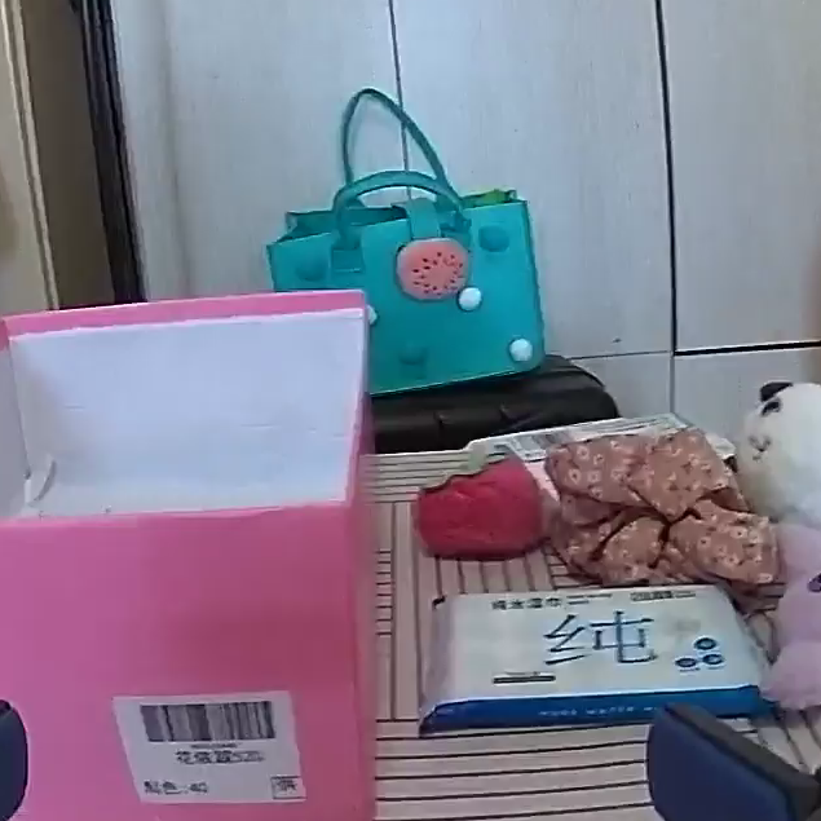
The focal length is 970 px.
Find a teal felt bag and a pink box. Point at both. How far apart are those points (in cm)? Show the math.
Teal felt bag: pixel (441, 263), depth ≈ 99.0 cm
Pink box: pixel (211, 601), depth ≈ 23.3 cm
Difference in the image plane ≈ 30.2 cm
Depth difference = 99.0 - 23.3 = 75.7 cm
Total distance = √(difference in the image plane² + depth difference²) = √(30.2² + 75.7²) = 81.5 cm
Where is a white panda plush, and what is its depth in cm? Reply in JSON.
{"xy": [815, 462], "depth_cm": 37.0}
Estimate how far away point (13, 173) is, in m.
1.23
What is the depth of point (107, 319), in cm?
48.8
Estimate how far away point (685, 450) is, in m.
0.38
